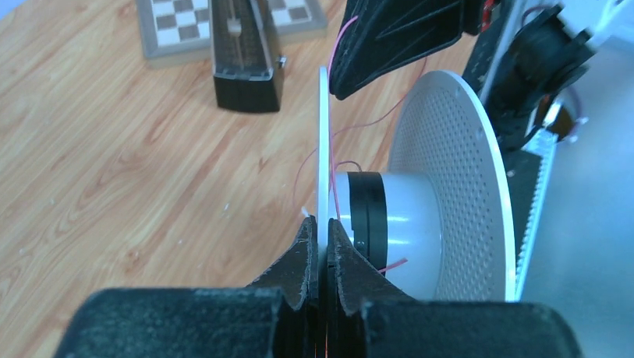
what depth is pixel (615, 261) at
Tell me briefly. 0.424 metres from the camera.
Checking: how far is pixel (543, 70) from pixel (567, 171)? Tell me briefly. Estimated: 0.166 metres.
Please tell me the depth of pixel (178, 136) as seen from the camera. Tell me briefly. 0.477 metres or so.
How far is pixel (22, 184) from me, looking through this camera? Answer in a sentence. It's 0.438 metres away.
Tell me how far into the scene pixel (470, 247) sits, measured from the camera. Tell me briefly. Roughly 0.138 metres from the viewpoint.
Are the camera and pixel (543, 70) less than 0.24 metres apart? No
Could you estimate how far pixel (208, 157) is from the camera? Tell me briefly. Approximately 0.466 metres.
